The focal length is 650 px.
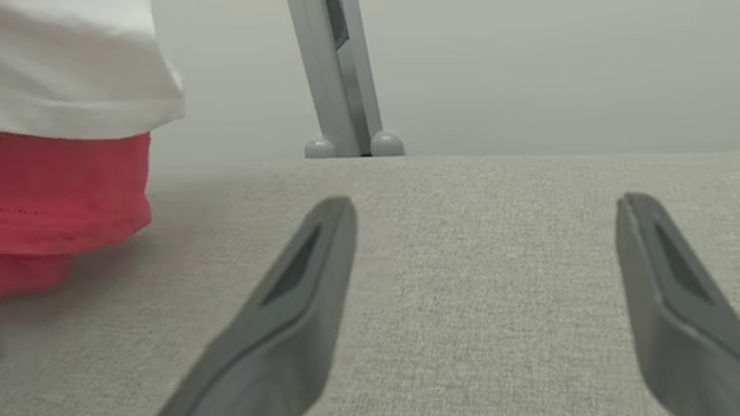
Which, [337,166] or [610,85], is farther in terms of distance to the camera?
[610,85]

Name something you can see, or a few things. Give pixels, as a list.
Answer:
- white sleeve band (30,40)

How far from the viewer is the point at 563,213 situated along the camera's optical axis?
34.1 cm

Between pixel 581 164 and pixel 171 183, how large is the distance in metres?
0.274

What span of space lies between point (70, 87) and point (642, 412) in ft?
0.790

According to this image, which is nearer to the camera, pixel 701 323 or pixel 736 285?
pixel 701 323

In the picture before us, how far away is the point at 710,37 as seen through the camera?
59.1cm

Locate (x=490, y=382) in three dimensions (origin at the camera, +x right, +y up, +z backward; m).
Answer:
(0.045, -0.065, -0.245)

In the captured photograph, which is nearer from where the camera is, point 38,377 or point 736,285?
point 736,285

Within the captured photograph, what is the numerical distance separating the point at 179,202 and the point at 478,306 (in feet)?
0.733

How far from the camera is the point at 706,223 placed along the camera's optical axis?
0.308 m

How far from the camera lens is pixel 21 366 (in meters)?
0.309

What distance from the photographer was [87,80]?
263 millimetres

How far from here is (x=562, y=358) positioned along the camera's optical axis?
9.76 inches

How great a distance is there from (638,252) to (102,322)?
289 mm

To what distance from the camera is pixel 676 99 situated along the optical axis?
63.8cm

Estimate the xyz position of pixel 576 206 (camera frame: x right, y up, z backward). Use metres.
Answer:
(0.113, 0.000, -0.344)

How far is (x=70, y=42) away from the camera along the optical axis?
0.252 m
